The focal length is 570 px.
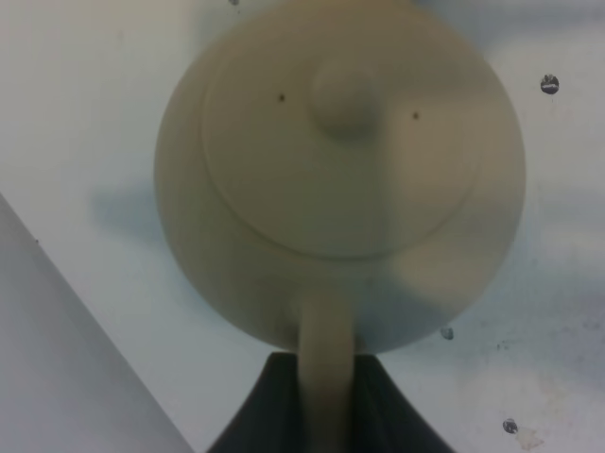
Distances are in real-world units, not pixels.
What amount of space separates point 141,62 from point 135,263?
4.16 inches

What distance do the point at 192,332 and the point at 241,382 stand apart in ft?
0.124

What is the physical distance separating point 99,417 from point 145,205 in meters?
0.134

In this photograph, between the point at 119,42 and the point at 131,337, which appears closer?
the point at 119,42

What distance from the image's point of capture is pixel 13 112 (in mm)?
284

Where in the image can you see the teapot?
(340, 179)

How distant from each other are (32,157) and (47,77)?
0.149 feet

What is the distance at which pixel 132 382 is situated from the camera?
0.327m

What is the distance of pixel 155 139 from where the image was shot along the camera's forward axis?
262 mm

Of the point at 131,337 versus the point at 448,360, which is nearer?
the point at 448,360

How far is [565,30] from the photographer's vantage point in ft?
0.605

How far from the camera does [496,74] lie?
0.197 metres

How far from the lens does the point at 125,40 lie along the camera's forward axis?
245mm

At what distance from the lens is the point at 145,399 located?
0.327 meters

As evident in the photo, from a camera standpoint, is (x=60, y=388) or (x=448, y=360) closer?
(x=448, y=360)

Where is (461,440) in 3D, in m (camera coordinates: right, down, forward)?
(0.077, 0.104, 0.279)

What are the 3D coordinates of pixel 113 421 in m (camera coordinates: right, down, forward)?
(-0.107, 0.112, 0.329)

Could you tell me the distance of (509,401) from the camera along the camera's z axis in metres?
0.257
